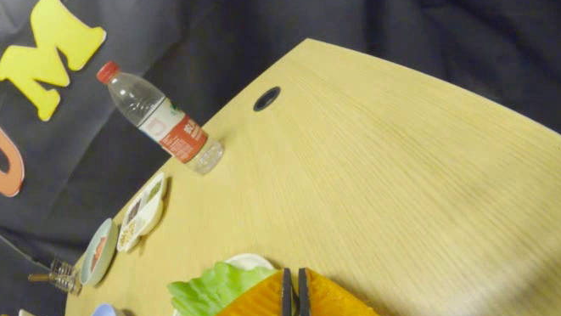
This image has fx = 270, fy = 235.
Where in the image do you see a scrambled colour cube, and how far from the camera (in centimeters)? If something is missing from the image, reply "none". none
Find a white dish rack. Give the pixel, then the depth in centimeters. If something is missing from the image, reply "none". none
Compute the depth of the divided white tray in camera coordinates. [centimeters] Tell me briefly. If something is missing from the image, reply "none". Approximately 45.0 centimetres.
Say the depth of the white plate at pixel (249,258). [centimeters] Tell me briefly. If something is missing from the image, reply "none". Close to 18.7 centimetres.
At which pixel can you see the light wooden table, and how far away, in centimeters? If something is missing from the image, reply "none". (434,194), 14.2 centimetres
